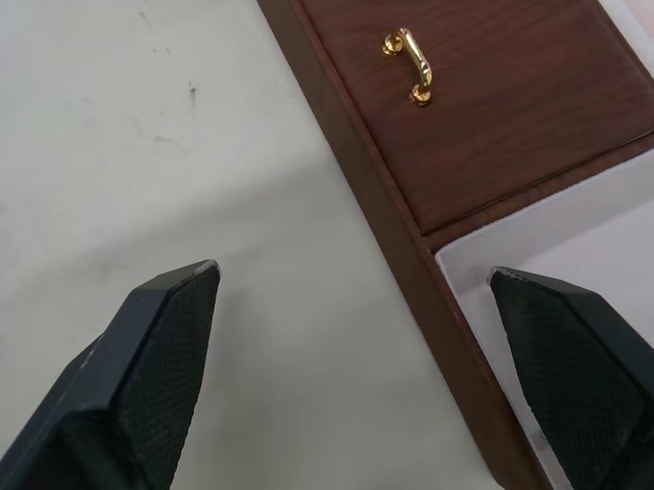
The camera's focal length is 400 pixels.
- Need depth of point column 644, row 259 from the camera.
- 11.2 cm
- Need depth of point column 604, row 101 from the camera.
- 10.2 cm
- Need depth of point column 445, row 351 from the camera.
- 9.9 cm
- Need depth of point column 159, row 176 from the camera.
- 11.7 cm
- Need depth of point column 465, row 155 from the camera.
- 9.5 cm
